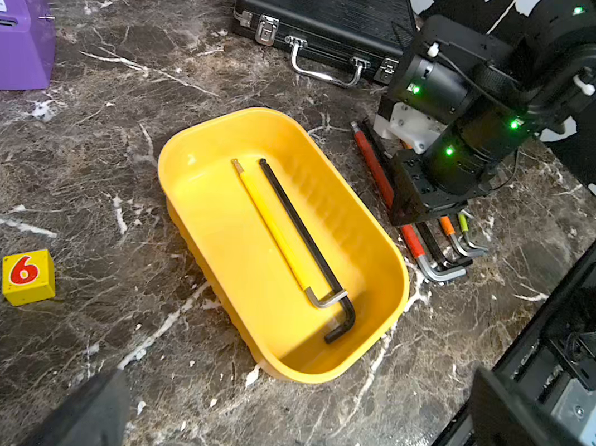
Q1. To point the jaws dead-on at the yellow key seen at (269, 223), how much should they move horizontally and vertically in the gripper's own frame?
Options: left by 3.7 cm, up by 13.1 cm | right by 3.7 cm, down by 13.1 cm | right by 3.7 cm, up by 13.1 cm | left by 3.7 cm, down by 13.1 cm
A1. left by 3.7 cm, down by 13.1 cm

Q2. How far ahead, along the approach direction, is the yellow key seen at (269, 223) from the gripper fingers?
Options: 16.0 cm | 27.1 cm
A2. 27.1 cm

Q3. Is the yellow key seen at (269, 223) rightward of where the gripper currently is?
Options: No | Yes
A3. No

